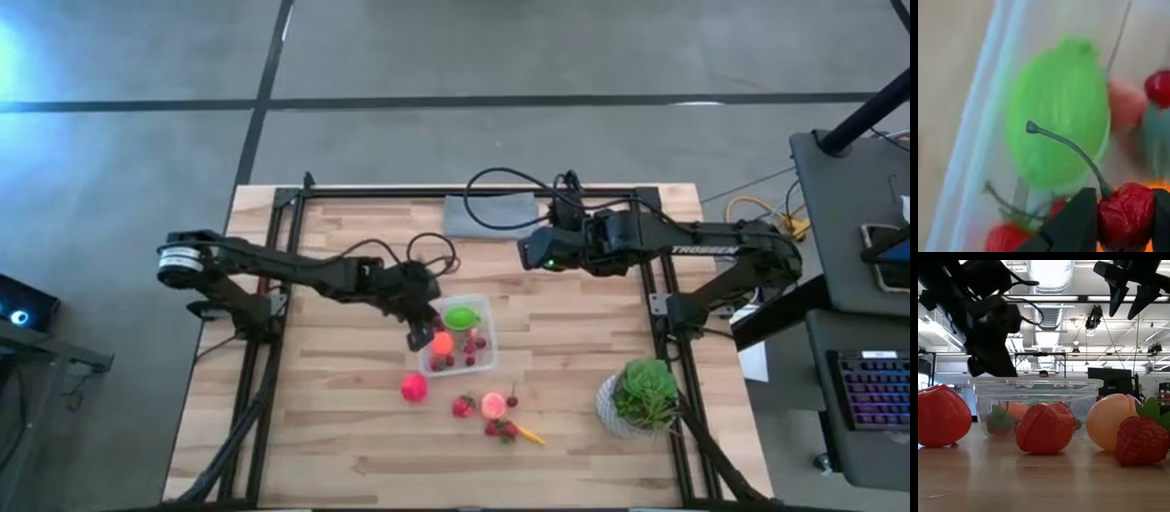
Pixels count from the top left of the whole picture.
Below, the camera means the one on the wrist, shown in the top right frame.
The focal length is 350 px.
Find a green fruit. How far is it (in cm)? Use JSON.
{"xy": [1057, 123], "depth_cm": 14.8}
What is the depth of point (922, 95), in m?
0.182
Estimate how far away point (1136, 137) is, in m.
0.195
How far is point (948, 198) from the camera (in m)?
0.173
